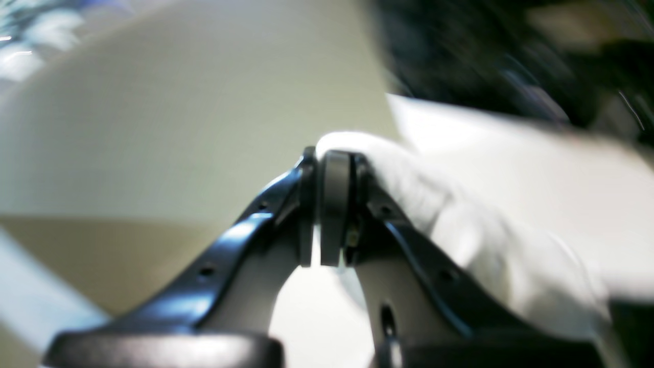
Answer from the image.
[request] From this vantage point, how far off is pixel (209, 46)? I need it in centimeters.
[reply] 39.7 cm, roughly.
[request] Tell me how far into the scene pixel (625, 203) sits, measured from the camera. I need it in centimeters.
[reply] Roughly 38.4 cm from the viewpoint.
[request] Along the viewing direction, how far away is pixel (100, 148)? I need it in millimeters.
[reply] About 391 mm from the camera.
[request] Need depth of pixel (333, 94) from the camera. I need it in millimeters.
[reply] Close to 511 mm.
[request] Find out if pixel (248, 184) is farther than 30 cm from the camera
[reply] Yes.
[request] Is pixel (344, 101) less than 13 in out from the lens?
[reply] No.
